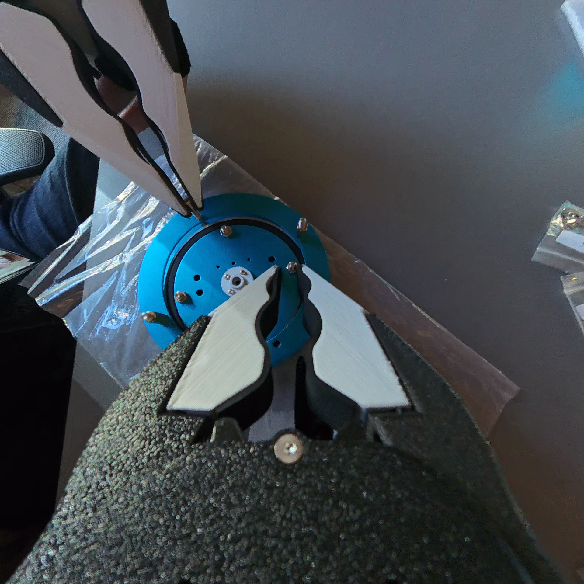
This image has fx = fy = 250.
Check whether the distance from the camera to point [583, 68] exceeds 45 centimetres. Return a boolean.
False
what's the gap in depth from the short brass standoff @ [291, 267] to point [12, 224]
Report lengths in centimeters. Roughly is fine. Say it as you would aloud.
Eighteen centimetres.
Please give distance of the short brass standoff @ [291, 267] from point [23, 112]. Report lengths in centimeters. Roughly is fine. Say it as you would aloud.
One hundred eighty centimetres.
